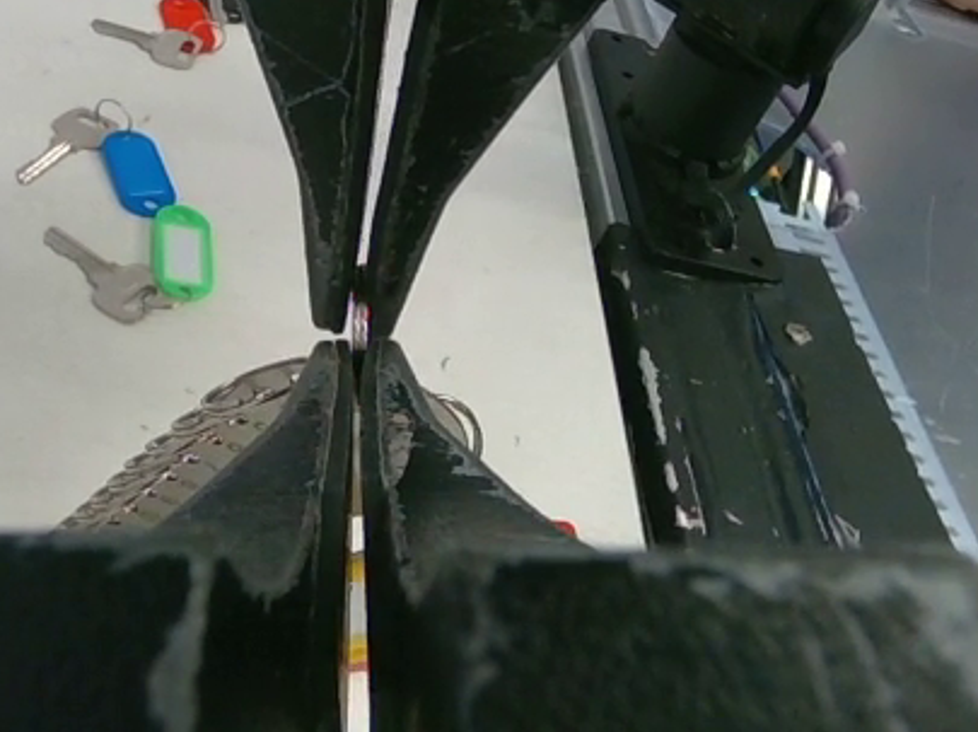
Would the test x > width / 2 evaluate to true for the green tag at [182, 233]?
No

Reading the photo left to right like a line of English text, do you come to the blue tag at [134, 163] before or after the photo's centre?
Before

